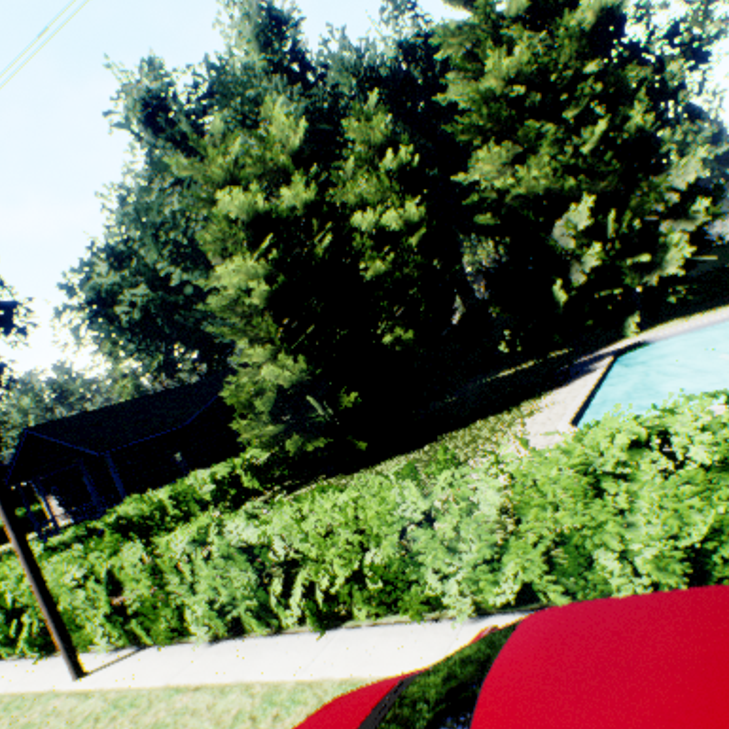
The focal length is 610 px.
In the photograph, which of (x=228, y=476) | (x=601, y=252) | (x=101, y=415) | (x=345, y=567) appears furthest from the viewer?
(x=601, y=252)

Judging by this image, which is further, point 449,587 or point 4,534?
point 4,534

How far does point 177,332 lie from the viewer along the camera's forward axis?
42.1m

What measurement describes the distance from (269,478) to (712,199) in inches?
1170

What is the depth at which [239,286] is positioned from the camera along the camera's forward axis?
20.2 m

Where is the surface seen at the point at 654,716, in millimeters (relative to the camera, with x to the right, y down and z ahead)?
(1047, 1273, 2027)

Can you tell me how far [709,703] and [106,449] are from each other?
26.4 meters

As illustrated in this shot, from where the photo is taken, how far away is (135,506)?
1629cm

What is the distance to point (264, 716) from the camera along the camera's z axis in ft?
19.1

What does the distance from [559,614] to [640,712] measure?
0.93m

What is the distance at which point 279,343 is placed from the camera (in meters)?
20.0

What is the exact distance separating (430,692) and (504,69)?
3815 centimetres

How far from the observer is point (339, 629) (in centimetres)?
744

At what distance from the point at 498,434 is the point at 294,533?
11816 mm

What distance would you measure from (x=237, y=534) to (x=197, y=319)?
121 feet

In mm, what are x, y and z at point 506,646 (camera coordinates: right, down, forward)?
(726, 1448, 2920)

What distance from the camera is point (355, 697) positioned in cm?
383

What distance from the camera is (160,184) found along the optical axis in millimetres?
42755

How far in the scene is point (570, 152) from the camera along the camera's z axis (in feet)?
115

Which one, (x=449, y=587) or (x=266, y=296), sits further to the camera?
(x=266, y=296)

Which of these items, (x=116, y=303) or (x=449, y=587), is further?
(x=116, y=303)

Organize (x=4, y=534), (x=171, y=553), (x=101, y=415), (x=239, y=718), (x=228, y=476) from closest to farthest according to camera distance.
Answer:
(x=239, y=718) < (x=171, y=553) < (x=228, y=476) < (x=101, y=415) < (x=4, y=534)

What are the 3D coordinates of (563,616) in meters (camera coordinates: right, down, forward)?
(1.02, 1.30, 2.95)
